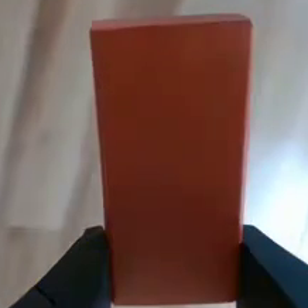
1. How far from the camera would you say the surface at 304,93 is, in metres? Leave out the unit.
0.367
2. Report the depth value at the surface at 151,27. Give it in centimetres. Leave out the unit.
8.2
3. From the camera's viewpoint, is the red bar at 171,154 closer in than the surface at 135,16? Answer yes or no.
yes
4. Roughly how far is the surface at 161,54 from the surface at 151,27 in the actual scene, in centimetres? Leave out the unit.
0.5
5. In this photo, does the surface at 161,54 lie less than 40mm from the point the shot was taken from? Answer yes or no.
no
